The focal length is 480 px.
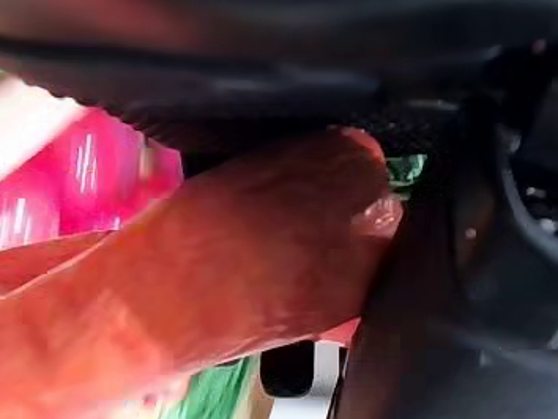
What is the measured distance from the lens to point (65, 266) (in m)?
0.090

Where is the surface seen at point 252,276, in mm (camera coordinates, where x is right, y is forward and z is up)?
(-4, 79, -11)

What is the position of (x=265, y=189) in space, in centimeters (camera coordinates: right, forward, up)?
(-0.2, 8.1, 0.3)

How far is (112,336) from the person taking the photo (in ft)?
0.267

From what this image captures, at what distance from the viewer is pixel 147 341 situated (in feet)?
0.266

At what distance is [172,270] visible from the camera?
8.2 centimetres

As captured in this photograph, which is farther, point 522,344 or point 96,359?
point 96,359

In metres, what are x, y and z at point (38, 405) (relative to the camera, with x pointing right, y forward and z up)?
(-0.043, 0.085, -0.035)

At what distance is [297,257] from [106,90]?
0.116 feet

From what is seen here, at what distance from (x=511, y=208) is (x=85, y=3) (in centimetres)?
4.8

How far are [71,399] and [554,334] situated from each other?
3.11 inches

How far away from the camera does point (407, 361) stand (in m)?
0.059

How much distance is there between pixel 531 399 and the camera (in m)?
0.052

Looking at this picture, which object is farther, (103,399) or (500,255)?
(103,399)

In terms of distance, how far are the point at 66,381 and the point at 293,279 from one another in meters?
0.044

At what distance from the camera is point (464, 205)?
0.170ft

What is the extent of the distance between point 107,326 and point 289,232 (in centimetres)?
3.5

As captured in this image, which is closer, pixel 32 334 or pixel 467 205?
pixel 467 205

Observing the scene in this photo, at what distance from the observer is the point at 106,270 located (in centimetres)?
8.5

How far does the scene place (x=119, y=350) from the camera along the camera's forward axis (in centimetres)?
8.2
